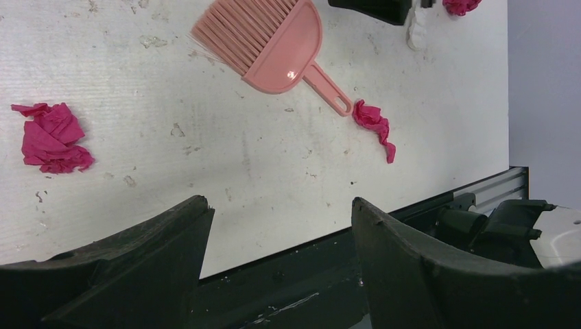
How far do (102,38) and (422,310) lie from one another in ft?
0.938

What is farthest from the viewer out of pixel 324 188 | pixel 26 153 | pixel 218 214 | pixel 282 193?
pixel 324 188

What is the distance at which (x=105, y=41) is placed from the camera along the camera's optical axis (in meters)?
0.240

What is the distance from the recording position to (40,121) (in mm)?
213

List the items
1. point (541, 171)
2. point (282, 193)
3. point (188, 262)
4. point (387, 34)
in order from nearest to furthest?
point (188, 262) < point (282, 193) < point (387, 34) < point (541, 171)

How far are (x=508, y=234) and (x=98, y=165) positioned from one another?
17.63 inches

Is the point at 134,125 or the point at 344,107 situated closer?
the point at 134,125

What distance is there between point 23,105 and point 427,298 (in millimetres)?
275

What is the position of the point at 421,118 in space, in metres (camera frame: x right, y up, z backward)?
(0.198, 0.070, -0.450)

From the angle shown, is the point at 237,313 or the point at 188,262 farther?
the point at 237,313

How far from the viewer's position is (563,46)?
542 mm

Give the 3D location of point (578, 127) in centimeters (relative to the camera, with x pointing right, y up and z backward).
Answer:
(53.1, 6.9, -54.5)

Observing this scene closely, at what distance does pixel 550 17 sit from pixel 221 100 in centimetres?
64.0

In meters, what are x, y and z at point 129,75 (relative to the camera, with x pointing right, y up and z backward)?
(-0.137, 0.076, -0.251)

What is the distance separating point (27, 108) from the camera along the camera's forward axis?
0.680ft

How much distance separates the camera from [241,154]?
1.005ft

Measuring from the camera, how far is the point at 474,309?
2.04 inches

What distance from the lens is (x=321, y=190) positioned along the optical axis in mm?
362

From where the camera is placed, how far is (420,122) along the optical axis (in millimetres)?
449

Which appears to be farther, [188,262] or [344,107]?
[344,107]

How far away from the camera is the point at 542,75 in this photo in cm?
57.3

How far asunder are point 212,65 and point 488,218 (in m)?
0.400

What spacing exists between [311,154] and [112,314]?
29.4 centimetres
